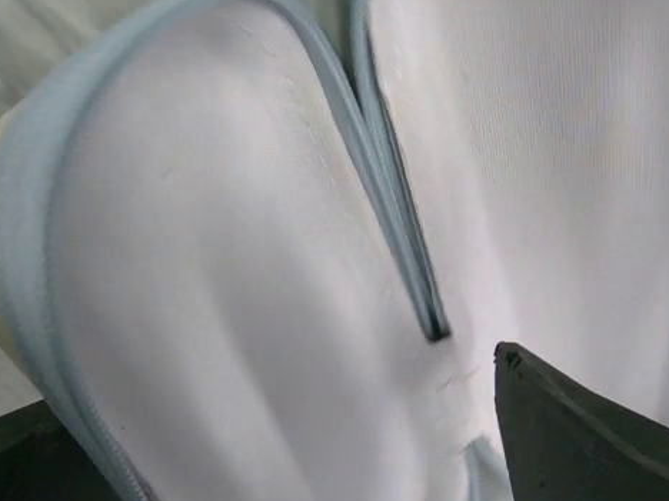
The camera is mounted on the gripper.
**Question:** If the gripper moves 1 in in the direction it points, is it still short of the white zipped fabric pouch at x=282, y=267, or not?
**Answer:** No.

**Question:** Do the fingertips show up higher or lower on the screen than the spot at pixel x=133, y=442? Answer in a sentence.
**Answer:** The fingertips are higher in the camera image.

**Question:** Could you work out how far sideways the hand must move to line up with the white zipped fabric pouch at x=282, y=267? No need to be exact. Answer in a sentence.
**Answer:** The off-center distance of the white zipped fabric pouch at x=282, y=267 from the gripper centerline is 1 cm to the left.

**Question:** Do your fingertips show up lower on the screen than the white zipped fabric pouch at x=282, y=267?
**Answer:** Yes.

